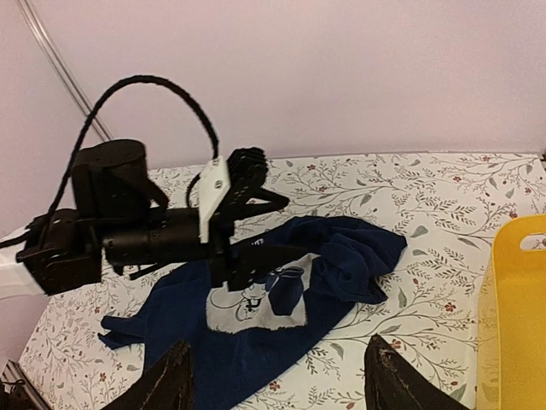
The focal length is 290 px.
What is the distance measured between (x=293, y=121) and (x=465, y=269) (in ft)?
1.440

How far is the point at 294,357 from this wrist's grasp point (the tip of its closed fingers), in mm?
296

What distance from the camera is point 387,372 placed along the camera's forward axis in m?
0.069

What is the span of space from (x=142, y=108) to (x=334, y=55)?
0.516 metres

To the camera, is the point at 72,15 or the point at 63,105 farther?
the point at 63,105

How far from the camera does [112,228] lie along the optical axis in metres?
0.249

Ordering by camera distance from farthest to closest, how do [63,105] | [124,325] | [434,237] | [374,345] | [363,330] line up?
1. [63,105]
2. [124,325]
3. [434,237]
4. [363,330]
5. [374,345]

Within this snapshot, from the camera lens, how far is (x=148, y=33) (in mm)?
523

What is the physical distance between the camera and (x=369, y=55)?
44.7 cm

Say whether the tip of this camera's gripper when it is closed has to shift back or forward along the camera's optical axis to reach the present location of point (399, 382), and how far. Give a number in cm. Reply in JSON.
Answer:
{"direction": "back", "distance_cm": 3.2}

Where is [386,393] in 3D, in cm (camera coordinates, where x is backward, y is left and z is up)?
(-7.3, -3.5, -5.9)

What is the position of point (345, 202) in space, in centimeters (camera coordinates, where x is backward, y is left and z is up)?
(-51.1, -12.7, 0.1)

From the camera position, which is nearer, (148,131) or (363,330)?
(363,330)

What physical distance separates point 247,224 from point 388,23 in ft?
1.454

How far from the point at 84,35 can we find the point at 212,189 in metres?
0.679

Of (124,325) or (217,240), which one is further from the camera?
(124,325)

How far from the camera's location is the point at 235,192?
0.241 m

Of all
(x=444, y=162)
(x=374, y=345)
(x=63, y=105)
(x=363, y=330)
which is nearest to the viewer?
(x=374, y=345)

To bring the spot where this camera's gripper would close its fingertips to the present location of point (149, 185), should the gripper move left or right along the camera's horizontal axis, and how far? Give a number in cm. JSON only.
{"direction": "left", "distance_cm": 11.2}

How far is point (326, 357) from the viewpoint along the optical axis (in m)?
0.336

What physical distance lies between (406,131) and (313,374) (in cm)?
47.0

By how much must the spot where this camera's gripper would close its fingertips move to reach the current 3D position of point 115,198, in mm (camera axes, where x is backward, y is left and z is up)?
(-133, 139, 57)

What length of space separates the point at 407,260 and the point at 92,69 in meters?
0.865

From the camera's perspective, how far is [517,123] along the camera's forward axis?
16.51 inches

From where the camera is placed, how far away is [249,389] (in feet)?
1.083

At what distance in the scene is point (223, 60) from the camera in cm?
53.6

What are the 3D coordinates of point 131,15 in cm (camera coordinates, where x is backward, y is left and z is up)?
(-49.3, 31.4, 41.2)
